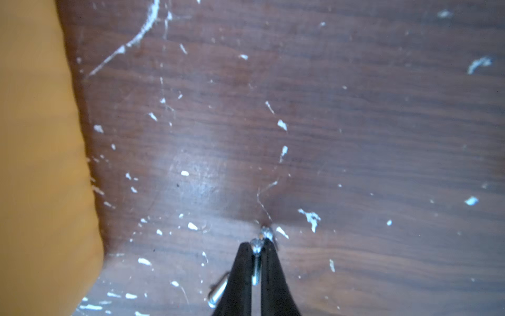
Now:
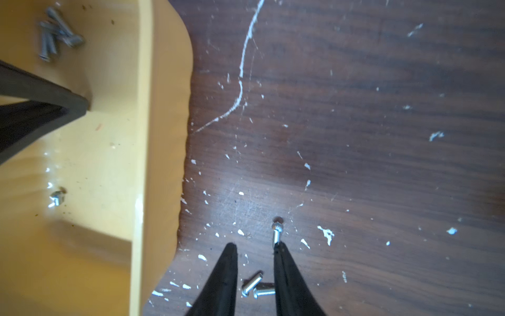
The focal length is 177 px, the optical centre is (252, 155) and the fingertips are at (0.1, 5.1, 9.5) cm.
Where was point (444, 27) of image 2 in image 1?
out of view
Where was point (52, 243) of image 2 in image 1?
out of view
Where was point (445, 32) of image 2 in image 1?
out of view
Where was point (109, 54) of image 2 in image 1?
out of view
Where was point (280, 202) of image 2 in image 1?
[245, 182]
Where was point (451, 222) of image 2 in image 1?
[472, 191]
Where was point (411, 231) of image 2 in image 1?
[420, 206]
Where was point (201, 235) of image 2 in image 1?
[136, 235]
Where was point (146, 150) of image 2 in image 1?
out of view
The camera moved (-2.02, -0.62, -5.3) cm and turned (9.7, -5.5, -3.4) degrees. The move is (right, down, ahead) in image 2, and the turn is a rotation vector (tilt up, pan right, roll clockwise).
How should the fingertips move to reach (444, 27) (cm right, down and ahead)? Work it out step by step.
Match in image 1: out of view, so can't triangulate
Depth by eye ≈ 11.8 cm
Right of the camera ≈ 12.9 cm
Down from the camera ≈ -8.0 cm
From the fingertips = (right, down, depth) - fingertips = (12.9, -8.0, 11.8) - (0.1, 5.1, 9.5) = (12.8, -13.1, 2.3) cm
If I closed now, would that point be between the fingertips? no
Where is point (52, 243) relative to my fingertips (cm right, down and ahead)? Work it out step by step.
Match in image 1: out of view, so can't triangulate
Depth by eye ≈ 17.6 cm
Right of the camera ≈ -19.9 cm
Down from the camera ≈ 8.2 cm
From the fingertips = (right, down, depth) - fingertips = (-19.9, 8.2, 17.6) - (0.1, 5.1, 9.5) = (-20.0, 3.1, 8.1) cm
If I closed now, would that point be between the fingertips? no
